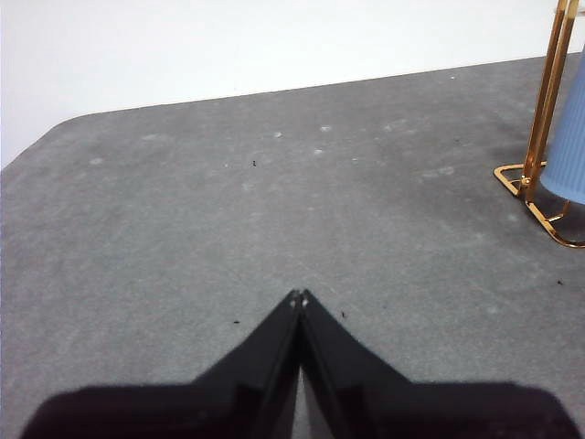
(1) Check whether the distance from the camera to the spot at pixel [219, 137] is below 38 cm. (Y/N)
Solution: N
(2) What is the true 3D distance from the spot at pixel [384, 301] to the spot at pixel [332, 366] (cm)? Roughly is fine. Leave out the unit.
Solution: 20
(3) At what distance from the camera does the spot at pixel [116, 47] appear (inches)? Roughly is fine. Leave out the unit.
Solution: 25
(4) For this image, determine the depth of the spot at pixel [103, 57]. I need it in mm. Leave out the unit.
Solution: 652
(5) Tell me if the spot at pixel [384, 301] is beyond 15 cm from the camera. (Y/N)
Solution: Y
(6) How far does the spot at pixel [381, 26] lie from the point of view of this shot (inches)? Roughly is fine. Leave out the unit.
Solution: 26
